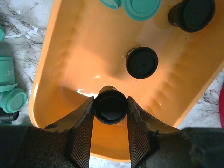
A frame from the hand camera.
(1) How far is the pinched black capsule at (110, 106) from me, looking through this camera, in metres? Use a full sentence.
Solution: The z-distance from the camera to the pinched black capsule at (110, 106) is 0.132 m.
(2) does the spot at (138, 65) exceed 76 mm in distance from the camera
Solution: Yes.
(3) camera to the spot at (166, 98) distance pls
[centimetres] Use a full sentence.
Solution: The depth of the spot at (166, 98) is 19.0 cm.
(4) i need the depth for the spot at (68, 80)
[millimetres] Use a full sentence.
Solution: The range from the camera to the spot at (68, 80) is 201 mm.
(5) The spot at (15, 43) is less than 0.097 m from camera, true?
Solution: No.
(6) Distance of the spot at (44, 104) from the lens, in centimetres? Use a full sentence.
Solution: The spot at (44, 104) has a depth from the camera of 16.7 cm.
